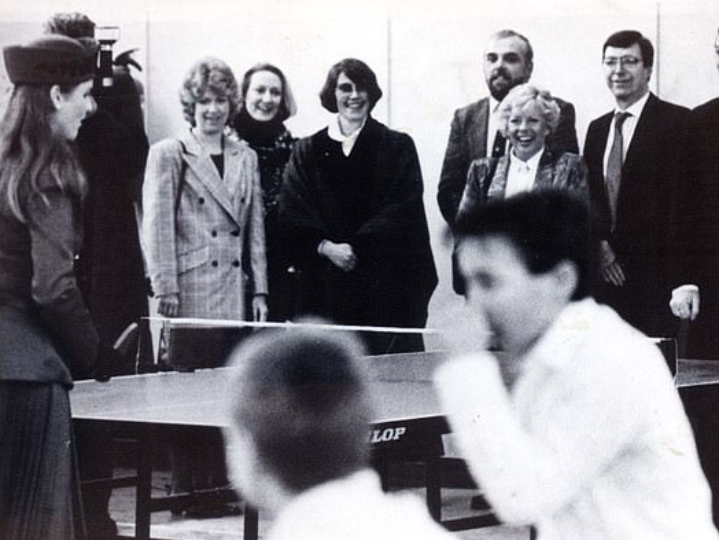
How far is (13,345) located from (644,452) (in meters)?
1.97

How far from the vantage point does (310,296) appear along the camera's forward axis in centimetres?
474

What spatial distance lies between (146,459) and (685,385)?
1.75 metres

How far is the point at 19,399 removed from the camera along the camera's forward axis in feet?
15.4

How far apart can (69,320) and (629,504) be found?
1.82m

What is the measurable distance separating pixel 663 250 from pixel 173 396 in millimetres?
1588

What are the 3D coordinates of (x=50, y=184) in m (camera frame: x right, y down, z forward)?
(-0.97, -0.27, 4.67)

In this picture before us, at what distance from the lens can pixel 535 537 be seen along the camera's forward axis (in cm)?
444

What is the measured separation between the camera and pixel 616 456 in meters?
3.99

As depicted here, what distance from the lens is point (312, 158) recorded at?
4.69m

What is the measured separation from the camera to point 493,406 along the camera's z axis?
4344 mm

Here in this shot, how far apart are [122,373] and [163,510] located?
0.47 metres

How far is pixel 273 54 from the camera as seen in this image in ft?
15.4

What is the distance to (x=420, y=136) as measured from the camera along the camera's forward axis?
181 inches

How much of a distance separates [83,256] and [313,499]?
169cm

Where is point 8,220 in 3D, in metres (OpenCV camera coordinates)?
(-1.08, -0.15, 4.61)

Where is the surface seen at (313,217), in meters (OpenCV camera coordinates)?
(-0.15, -0.17, 4.74)

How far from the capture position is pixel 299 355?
4.52 metres
